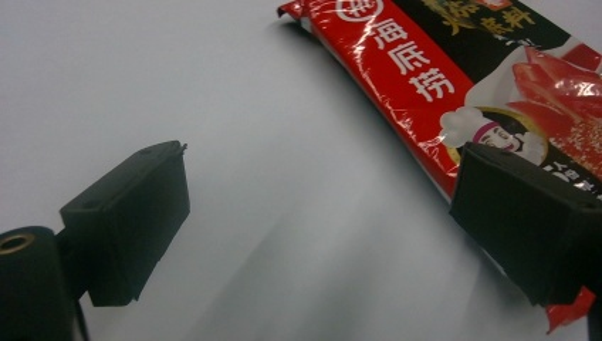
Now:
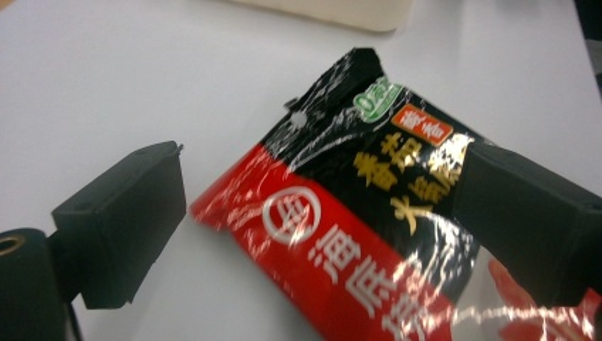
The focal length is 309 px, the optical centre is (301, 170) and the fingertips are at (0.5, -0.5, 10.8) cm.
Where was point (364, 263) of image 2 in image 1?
[407, 43]
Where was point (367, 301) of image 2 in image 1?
[402, 65]
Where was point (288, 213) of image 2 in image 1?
[357, 5]
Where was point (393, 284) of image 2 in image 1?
[427, 61]
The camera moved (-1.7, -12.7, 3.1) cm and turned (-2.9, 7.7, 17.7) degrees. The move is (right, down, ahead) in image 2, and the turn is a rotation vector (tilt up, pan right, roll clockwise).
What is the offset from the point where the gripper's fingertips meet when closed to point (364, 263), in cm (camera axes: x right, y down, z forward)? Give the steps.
In image 1: (407, 43)
Lens distortion: small
Corrected for the turn = (407, 43) rotated by (2.9, -7.7, -17.7) degrees = (320, 8)
Disparity in y = 8 - 263 = -255 px
Pixels from centre = 8 - 170 = -162 px
Depth = (focal length * move down - pixels from centre * move ahead) / disparity = (309 * (-12.7) - (-162) * 3.1) / (-255) = (-3924.3 - (-502.2)) / (-255) = -3422.1 / (-255) = 13.4 cm
Right of the camera = (x - centre x) * depth / focal length = (364 - 301) * 13.4 / 309 = 2.7 cm
Down from the camera = (y - centre y) * depth / focal length = (263 - 170) * 13.4 / 309 = 4.0 cm
Offset = (right, down, depth) - fingertips = (2.7, 4.0, 13.4) - (0.5, -0.5, 10.8) = (2.2, 4.5, 2.6) cm
Is that point where the fingertips would close? no
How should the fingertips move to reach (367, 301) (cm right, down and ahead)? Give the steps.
In image 1: (402, 65)
Lens distortion: small
Corrected for the turn = (402, 65) rotated by (2.9, -7.7, -17.7) degrees = (322, 31)
Disparity in y = 31 - 301 = -270 px
Pixels from centre = 31 - 170 = -139 px
Depth = (focal length * move down - pixels from centre * move ahead) / disparity = (309 * (-12.7) - (-139) * 3.1) / (-270) = (-3924.3 - (-430.9)) / (-270) = -3493.4 / (-270) = 12.9 cm
Right of the camera = (x - centre x) * depth / focal length = (367 - 301) * 12.9 / 309 = 2.8 cm
Down from the camera = (y - centre y) * depth / focal length = (301 - 170) * 12.9 / 309 = 5.5 cm
Offset = (right, down, depth) - fingertips = (2.8, 5.5, 12.9) - (0.5, -0.5, 10.8) = (2.3, 6.0, 2.1) cm
Is that point where the fingertips would close? no
